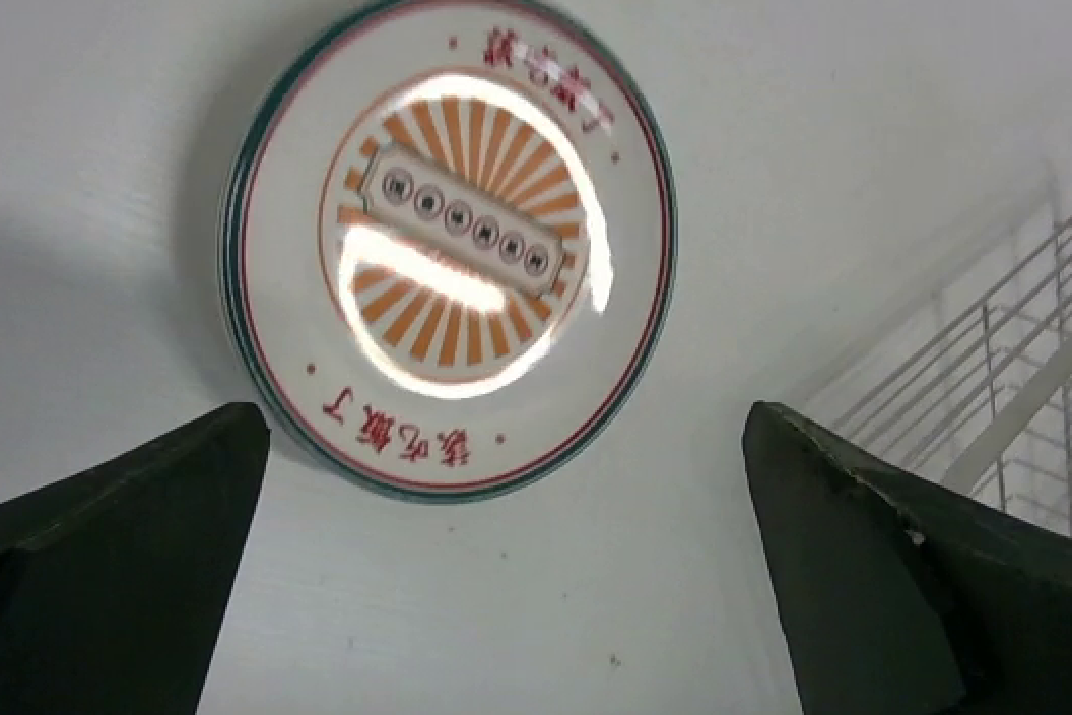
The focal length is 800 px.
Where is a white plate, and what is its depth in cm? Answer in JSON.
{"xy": [447, 234], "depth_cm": 28.6}
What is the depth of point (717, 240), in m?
0.382
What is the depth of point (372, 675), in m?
0.306
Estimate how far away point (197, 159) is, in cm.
24.4
